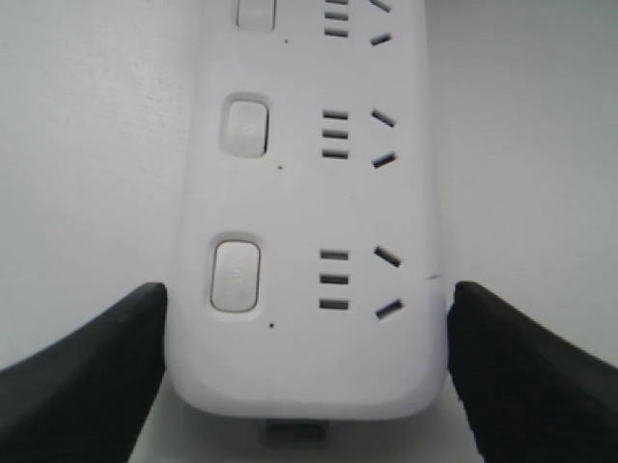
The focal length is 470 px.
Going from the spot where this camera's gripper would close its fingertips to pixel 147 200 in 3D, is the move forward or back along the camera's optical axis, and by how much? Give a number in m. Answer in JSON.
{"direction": "forward", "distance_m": 0.034}

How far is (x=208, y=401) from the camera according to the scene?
0.330 ft

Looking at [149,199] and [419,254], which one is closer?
[419,254]

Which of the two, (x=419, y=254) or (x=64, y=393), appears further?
(x=419, y=254)

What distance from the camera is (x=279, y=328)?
11.3 centimetres

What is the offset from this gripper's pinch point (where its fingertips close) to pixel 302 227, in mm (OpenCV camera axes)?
(-3, -27, 2)

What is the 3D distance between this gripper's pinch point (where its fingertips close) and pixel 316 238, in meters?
0.025

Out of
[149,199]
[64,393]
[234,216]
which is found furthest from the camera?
[149,199]

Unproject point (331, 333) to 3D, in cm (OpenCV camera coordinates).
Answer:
(0.6, 3.0, 11.4)

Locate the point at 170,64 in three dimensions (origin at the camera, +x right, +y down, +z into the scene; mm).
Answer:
(-49, -52, 171)

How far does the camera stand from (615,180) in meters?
0.178

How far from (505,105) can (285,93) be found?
0.316 feet

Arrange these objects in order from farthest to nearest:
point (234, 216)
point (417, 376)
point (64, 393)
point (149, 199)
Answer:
1. point (149, 199)
2. point (234, 216)
3. point (417, 376)
4. point (64, 393)

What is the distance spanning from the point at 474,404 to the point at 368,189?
0.067m

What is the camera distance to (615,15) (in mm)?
205

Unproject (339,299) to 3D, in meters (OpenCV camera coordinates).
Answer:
(0.008, 0.022, 0.117)

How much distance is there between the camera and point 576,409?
65 mm

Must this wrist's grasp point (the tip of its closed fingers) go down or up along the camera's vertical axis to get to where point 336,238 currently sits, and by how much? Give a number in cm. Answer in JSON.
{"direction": "up", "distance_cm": 2.4}

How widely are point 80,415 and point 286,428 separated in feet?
0.272

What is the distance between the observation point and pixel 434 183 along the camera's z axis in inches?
5.25

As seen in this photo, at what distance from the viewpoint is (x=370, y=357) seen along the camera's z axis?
0.114m

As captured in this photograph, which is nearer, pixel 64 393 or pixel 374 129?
pixel 64 393

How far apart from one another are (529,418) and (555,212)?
127 millimetres

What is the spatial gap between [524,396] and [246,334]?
0.063 meters

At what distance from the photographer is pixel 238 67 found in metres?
0.134

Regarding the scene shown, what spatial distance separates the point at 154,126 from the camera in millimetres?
162

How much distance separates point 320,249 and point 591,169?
0.121 m
